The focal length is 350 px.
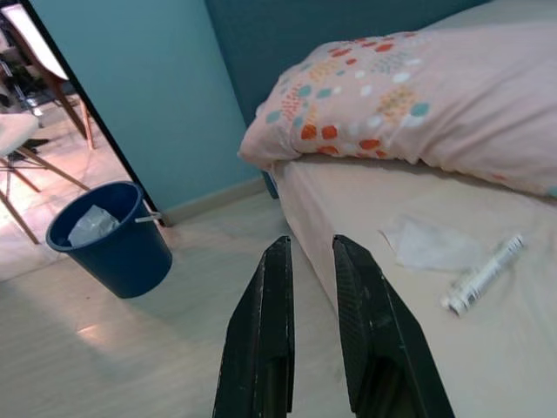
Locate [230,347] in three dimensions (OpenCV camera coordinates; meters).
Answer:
(-0.010, 0.028, 0.069)

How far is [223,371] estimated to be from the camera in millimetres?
65

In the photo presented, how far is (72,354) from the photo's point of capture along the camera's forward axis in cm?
106.6

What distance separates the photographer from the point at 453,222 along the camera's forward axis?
52.0 centimetres

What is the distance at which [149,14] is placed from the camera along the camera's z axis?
3.207 feet

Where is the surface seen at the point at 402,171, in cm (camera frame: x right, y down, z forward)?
(21.9, -5.8, 62.7)

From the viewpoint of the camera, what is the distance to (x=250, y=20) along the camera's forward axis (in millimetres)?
974

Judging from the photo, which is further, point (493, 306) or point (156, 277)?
point (156, 277)

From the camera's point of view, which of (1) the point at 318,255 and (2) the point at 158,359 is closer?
(1) the point at 318,255

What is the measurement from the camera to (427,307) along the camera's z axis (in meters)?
0.44

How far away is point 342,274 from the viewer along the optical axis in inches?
3.80

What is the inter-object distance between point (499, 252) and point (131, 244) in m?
0.94

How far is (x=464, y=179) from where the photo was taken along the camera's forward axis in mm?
572

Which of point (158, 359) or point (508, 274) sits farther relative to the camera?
point (158, 359)

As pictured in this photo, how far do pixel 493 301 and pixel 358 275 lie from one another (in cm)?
42.2

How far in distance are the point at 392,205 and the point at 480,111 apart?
0.605ft

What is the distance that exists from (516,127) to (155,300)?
42.26 inches

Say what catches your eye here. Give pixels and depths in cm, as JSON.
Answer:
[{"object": "small white tube", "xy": [483, 275], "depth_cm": 44.8}]
